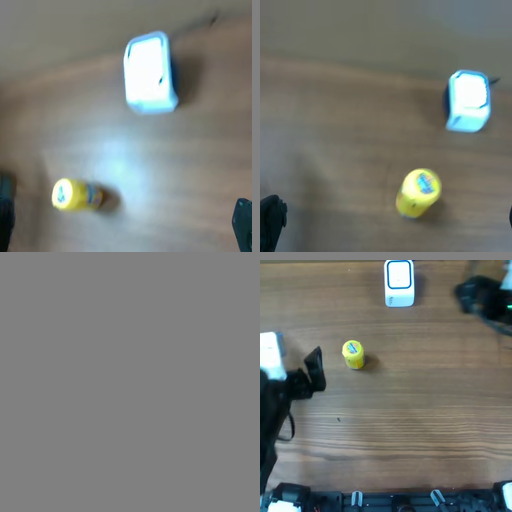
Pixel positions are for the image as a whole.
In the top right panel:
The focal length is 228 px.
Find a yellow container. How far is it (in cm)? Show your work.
Location: (418, 192)
Opposite edges: (403, 179), (430, 206)
Size in pixels = sqrt((430 - 403)^2 + (206 - 179)^2) = 38 px
True size ≈ 5.5 cm
Depth = focal length * true size / size in pixels = 228 * 5.5 / 38 = 33.0 cm
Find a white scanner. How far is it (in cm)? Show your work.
Location: (467, 99)
Opposite edges: (460, 131), (475, 71)
Size in pixels = sqrt((475 - 460)^2 + (131 - 71)^2) = 62 px
True size ≈ 15.2 cm
Depth = focal length * true size / size in pixels = 228 * 15.2 / 62 = 55.9 cm
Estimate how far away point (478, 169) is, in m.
0.496
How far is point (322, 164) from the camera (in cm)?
43.6
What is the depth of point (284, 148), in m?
0.443
